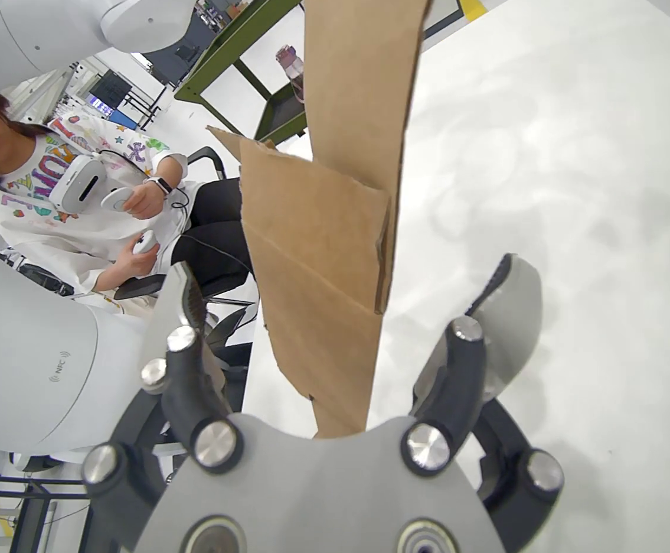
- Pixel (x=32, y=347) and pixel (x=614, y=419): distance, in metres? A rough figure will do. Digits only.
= 0.57
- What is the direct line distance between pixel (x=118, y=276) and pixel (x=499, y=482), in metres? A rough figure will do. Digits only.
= 0.88
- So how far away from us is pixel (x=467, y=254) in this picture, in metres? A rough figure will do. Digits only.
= 0.28
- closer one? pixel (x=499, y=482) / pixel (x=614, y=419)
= pixel (x=499, y=482)
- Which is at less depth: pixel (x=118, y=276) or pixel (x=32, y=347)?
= pixel (x=32, y=347)
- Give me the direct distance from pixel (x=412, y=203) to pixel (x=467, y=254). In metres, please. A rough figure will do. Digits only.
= 0.10
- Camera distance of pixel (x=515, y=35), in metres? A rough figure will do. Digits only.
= 0.32
